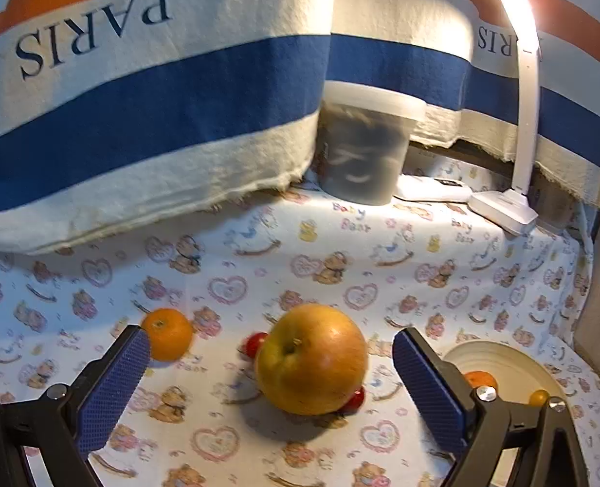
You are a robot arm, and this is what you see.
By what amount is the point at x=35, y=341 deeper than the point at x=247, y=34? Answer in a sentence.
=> The point at x=35, y=341 is farther by 50mm.
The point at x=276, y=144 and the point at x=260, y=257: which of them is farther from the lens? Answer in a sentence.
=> The point at x=260, y=257, it's more distant.
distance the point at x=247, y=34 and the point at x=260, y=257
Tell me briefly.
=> Best guess: 180mm.
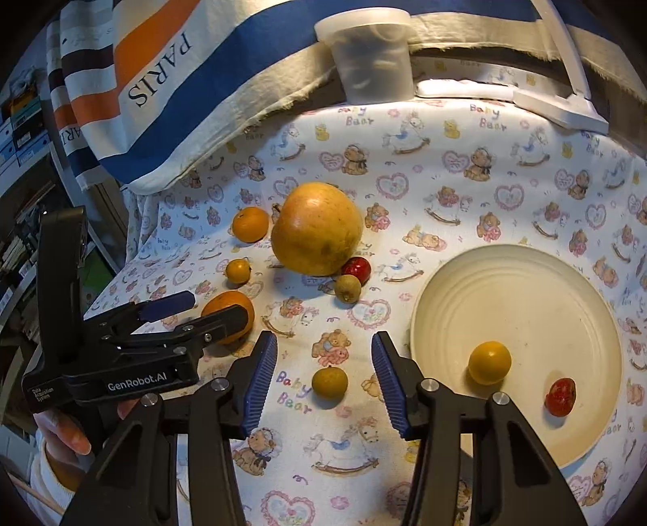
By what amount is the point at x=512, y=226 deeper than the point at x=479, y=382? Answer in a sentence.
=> The point at x=512, y=226 is farther by 91mm.
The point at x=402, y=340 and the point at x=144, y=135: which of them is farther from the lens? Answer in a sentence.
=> The point at x=144, y=135, it's more distant.
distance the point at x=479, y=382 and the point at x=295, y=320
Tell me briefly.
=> Best guess: 158mm.
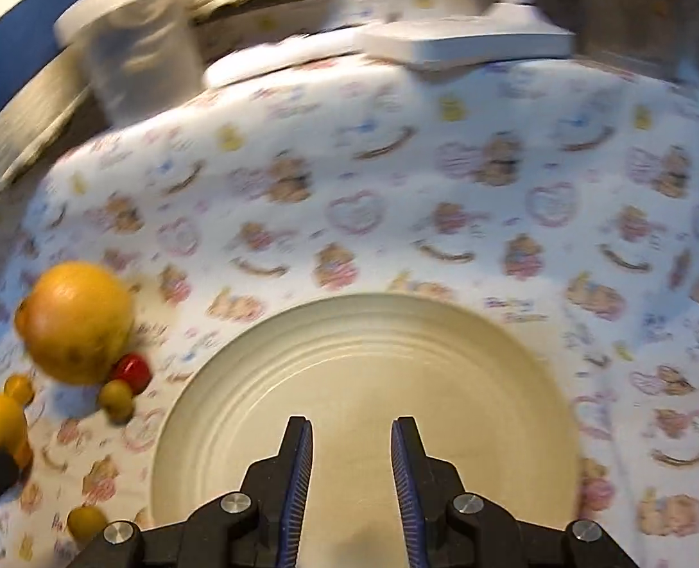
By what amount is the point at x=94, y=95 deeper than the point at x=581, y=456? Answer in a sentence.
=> The point at x=94, y=95 is farther by 93mm.
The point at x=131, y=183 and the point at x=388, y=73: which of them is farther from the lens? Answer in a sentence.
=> The point at x=131, y=183, it's more distant.
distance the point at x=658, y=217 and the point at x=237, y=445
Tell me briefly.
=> Best guess: 305mm.
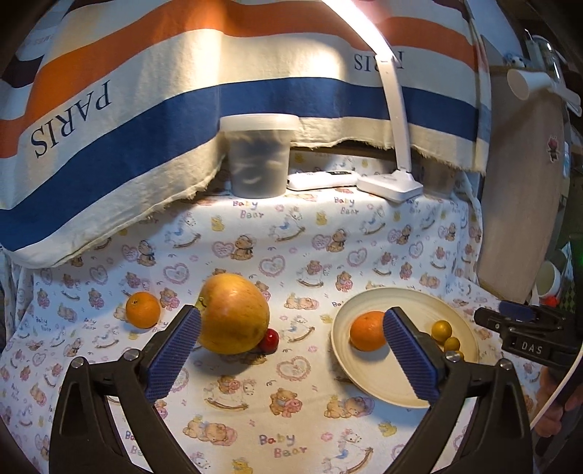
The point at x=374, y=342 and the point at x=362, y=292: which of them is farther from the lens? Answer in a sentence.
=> The point at x=362, y=292, it's more distant.
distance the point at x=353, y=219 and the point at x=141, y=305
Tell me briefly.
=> Best guess: 311mm.
